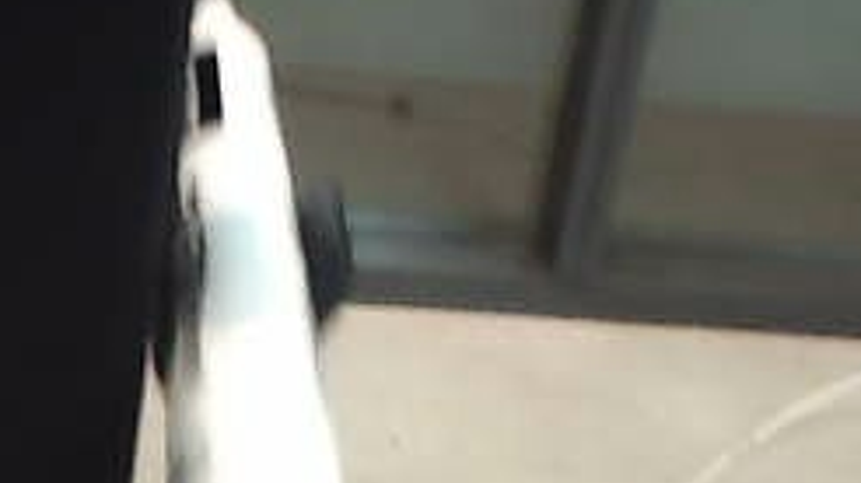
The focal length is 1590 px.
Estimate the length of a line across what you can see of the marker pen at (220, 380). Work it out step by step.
Physical size ≈ 1.6 cm
Edges: (155, 383), (319, 376)
Size in pixels = √((319 - 155)² + (383 - 376)²) = 164 px
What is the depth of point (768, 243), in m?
1.855
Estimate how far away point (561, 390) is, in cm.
173.0
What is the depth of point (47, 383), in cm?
15.5
